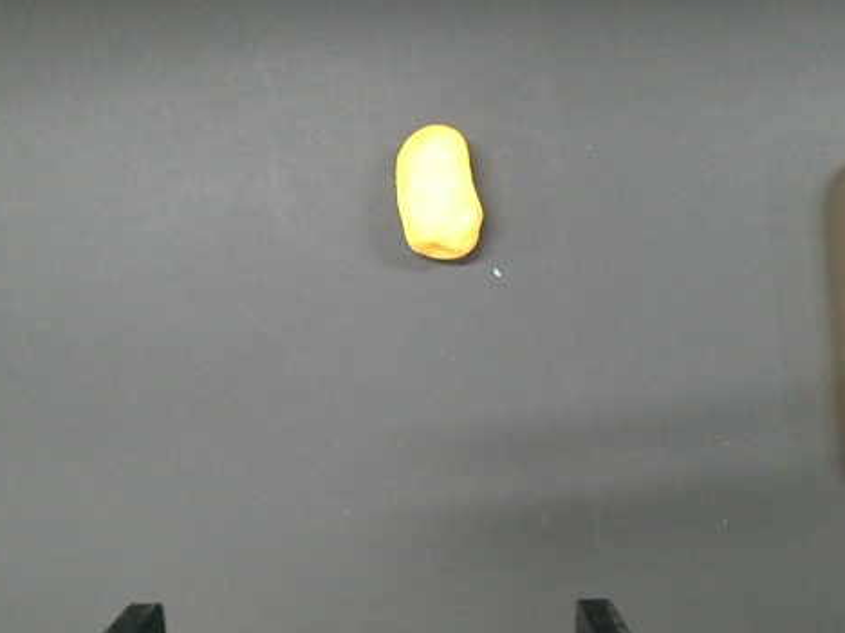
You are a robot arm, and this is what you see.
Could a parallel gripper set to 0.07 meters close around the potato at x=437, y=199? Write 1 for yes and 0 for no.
1
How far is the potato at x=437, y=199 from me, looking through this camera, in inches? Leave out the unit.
18.9
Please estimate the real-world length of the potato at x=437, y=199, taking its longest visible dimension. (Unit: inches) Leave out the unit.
3.6
